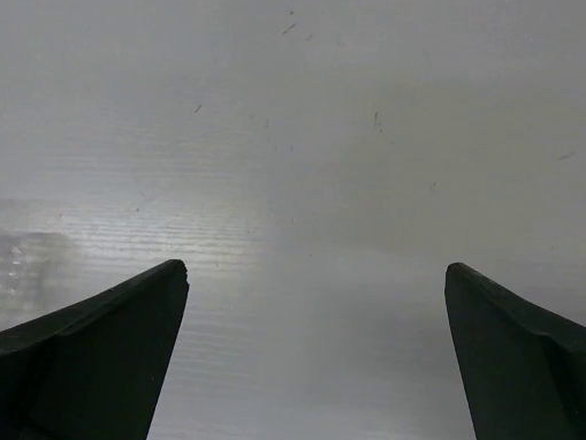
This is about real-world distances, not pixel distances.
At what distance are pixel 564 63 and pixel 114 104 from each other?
11.66 inches

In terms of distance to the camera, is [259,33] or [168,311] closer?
[168,311]

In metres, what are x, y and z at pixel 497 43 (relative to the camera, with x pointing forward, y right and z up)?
(0.283, 0.134, 0.116)

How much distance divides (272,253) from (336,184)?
5.9 centimetres

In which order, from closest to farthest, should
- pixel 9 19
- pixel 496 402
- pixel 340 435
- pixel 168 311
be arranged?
pixel 496 402, pixel 168 311, pixel 340 435, pixel 9 19

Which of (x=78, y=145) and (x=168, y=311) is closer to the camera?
(x=168, y=311)

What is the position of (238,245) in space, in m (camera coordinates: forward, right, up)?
(0.287, -0.033, -0.016)

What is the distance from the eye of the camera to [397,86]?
287mm

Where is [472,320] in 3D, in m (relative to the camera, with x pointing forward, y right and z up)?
(0.117, 0.048, -0.027)

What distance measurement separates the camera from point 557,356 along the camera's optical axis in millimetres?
73

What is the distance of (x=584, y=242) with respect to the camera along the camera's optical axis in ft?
0.867

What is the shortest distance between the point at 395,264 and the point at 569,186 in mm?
121

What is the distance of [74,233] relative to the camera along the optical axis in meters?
0.298

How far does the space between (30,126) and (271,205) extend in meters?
0.169

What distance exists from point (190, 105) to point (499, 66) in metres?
0.203

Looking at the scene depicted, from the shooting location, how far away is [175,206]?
11.56 inches

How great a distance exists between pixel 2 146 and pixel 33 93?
0.040 m

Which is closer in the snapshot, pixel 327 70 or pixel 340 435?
pixel 340 435

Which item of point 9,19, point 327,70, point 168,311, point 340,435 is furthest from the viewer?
point 9,19

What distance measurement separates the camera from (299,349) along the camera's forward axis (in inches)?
10.86

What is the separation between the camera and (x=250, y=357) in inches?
10.96

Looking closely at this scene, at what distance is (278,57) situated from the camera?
297 millimetres

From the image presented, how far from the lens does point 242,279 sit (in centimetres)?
28.4
